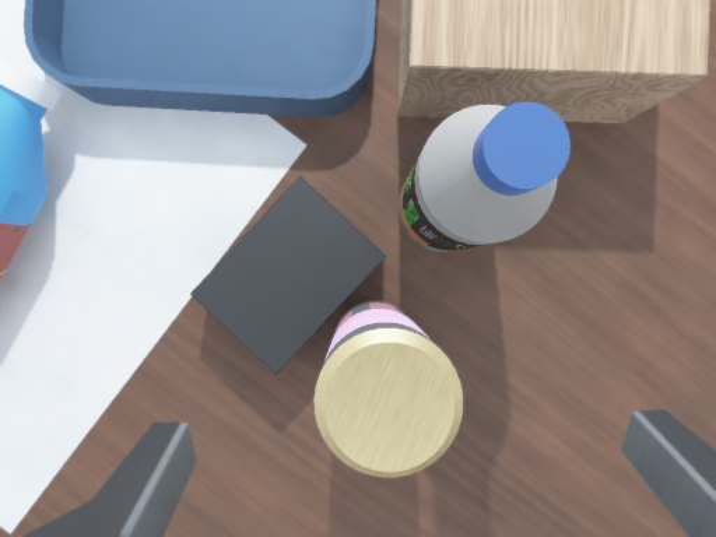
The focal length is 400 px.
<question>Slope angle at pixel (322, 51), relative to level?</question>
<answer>approximately 0°</answer>
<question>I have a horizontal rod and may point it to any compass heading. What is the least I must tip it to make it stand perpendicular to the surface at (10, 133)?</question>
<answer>approximately 33°</answer>
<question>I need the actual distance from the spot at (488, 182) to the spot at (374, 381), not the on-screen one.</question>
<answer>approximately 8 centimetres</answer>
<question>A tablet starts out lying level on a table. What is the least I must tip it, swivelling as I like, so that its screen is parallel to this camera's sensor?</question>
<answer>approximately 0°</answer>
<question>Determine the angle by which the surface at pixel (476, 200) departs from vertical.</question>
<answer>approximately 34°</answer>
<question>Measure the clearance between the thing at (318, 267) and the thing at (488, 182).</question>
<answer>approximately 2 centimetres</answer>
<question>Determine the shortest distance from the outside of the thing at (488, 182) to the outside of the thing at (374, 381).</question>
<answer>approximately 4 centimetres</answer>
